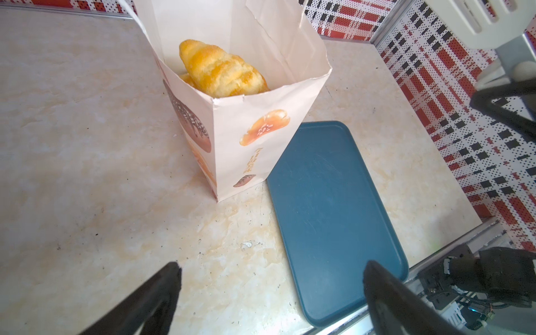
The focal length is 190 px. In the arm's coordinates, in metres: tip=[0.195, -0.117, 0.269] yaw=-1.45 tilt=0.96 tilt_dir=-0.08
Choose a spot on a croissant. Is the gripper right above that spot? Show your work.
Croissant: at (220, 71)
Where the gripper would land: (227, 269)
Gap right in the picture ≈ -0.041 m
Gap up in the picture ≈ 0.171 m
Picture right, in the arm's axes = (cos(yaw), sin(yaw)) = (cos(-1.45), sin(-1.45)) = (0.121, -0.993)
Picture up, in the arm's axes = (-sin(yaw), cos(yaw)) = (0.993, 0.121)
Move = gap right · picture right + gap up · picture up = -0.041 · (0.121, -0.993) + 0.171 · (0.993, 0.121) = (0.165, 0.061) m
New position = tip + move = (0.195, -0.117) + (0.165, 0.061) = (0.360, -0.056) m
Distance to move = √(0.165² + 0.061²) = 0.176 m
Lined up (within 0.02 m)? 0.176 ≥ 0.02, so no
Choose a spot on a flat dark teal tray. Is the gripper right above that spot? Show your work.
Flat dark teal tray: at (333, 216)
Where the gripper would land: (227, 269)
Gap right in the picture ≈ 0.218 m
Gap up in the picture ≈ 0.091 m
Picture right, in the arm's axes = (cos(yaw), sin(yaw)) = (cos(-1.45), sin(-1.45)) = (0.121, -0.993)
Picture up, in the arm's axes = (-sin(yaw), cos(yaw)) = (0.993, 0.121)
Move = gap right · picture right + gap up · picture up = 0.218 · (0.121, -0.993) + 0.091 · (0.993, 0.121) = (0.117, -0.205) m
New position = tip + move = (0.195, -0.117) + (0.117, -0.205) = (0.312, -0.322) m
Distance to move = √(0.117² + (-0.205)²) = 0.236 m
Lined up (within 0.02 m)? 0.236 ≥ 0.02, so no
